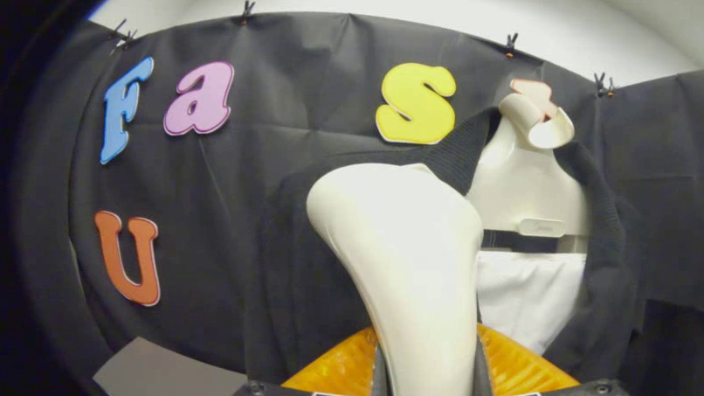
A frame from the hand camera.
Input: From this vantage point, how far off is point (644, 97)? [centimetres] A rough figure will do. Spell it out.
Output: Forty-four centimetres
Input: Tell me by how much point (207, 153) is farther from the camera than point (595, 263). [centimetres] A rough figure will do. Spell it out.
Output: Forty-six centimetres
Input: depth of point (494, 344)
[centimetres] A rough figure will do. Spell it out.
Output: Ten centimetres
